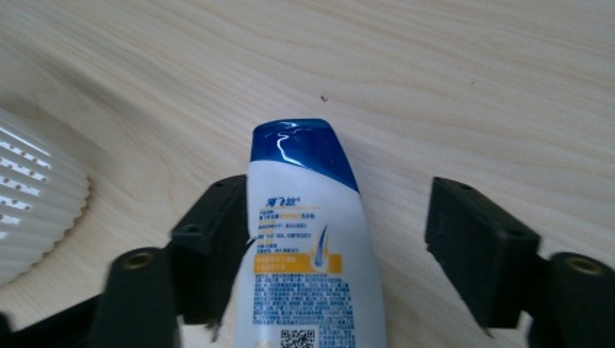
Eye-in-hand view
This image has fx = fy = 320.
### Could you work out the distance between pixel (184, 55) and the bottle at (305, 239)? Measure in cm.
approx. 17.1 centimeters

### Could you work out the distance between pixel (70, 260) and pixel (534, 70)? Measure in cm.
approx. 28.3 centimeters

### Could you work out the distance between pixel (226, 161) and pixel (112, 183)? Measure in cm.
approx. 7.3 centimeters

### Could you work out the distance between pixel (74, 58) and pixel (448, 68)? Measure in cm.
approx. 26.9 centimeters

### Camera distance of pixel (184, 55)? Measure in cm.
approx. 22.3 centimeters

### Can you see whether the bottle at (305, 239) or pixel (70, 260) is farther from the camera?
pixel (70, 260)

